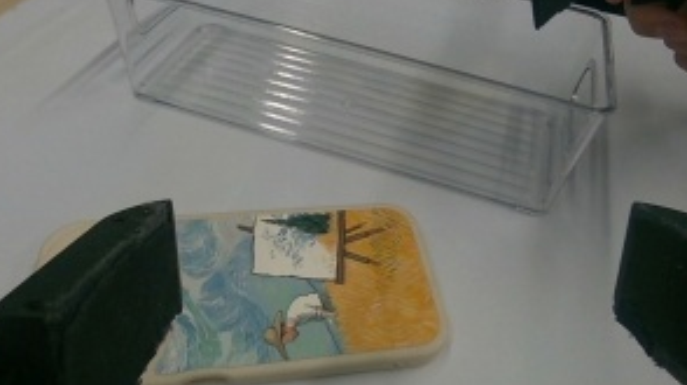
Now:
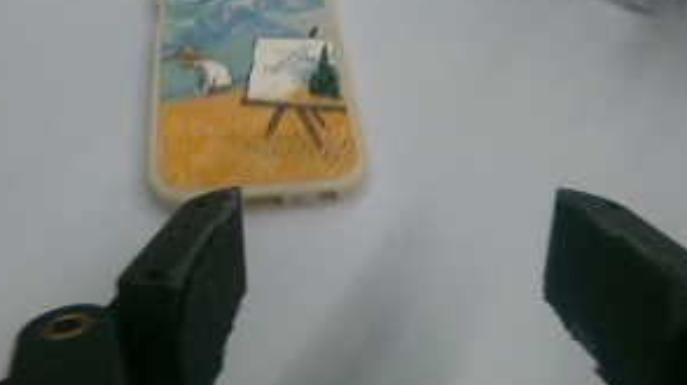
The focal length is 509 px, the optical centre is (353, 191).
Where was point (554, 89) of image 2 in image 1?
[476, 353]
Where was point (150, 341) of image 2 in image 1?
on the gripper
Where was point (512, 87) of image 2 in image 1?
[431, 366]
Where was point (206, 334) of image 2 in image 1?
on the gripper
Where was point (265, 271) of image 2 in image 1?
out of view
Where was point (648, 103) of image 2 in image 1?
[574, 337]
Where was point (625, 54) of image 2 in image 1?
[534, 275]
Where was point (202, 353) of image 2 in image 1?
on the gripper
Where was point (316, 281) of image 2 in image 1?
out of view
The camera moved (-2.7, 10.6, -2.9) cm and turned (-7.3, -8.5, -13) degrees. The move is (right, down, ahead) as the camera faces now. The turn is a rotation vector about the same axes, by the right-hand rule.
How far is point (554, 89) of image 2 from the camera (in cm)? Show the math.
Match in image 1: (476, 353)
Lens distortion: small
Corrected for the turn = (476, 353) rotated by (7.3, 8.5, 13) degrees = (519, 322)
Shift in y = 322 - 89 = 233 px
Pixels from centre = 322 - 191 = 131 px
Depth = (focal length * move down - pixels from centre * move ahead) / shift = (509 * 10.6 - 131 * (-2.9)) / 233 = (5395.4 - (-379.9)) / 233 = 5775.3 / 233 = 24.8 cm
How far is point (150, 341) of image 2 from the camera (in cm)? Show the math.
Match in image 1: it moves with the camera, so can't triangulate
Estimated depth ≈ 6.8 cm
